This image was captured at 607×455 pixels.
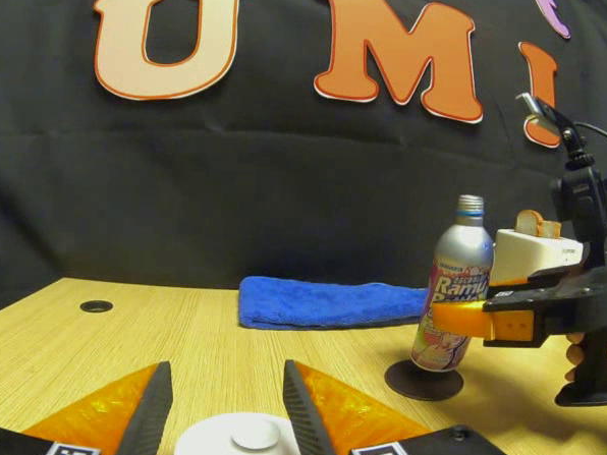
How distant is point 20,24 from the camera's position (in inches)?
14.44

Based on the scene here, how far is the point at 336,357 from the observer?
0.39 m

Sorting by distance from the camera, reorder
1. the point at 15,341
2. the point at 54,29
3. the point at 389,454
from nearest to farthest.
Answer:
the point at 389,454 → the point at 15,341 → the point at 54,29

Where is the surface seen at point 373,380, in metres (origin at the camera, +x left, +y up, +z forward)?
(-0.090, -0.193, 0.332)

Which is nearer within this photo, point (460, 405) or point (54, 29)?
point (460, 405)

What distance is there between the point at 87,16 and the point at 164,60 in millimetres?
238

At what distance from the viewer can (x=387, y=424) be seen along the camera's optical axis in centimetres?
9.3

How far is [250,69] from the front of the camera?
517 mm

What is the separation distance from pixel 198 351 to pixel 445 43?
30.37 inches

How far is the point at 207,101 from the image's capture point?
20.48 inches

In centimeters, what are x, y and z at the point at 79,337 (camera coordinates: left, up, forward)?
(28.2, -16.6, 32.7)

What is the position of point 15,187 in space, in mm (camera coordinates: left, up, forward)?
(535, 94, 436)

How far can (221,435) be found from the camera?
0.469ft

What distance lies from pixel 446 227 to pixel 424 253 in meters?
0.08

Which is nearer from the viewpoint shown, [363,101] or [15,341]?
[15,341]

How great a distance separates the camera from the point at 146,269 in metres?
0.56

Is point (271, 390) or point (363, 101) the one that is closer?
point (271, 390)

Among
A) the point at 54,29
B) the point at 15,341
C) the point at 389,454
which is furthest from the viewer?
the point at 54,29

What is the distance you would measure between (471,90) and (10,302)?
3.554ft

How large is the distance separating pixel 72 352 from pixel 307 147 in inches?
20.24

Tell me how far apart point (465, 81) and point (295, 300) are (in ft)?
1.95

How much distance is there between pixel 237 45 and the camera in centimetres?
50.2

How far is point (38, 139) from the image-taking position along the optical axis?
0.45 meters
